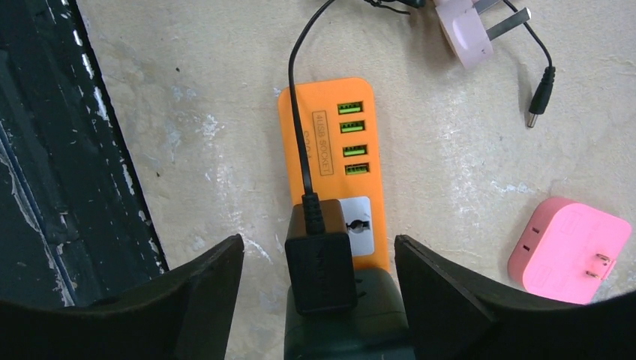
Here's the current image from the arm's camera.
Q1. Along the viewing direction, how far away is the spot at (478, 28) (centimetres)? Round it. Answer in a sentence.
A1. Its depth is about 15 cm.

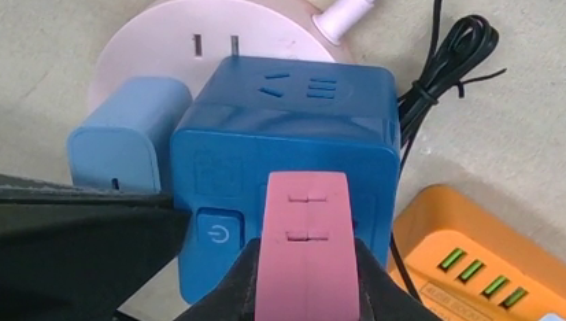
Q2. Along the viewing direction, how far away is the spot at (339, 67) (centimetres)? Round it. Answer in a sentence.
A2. Its depth is about 19 cm.

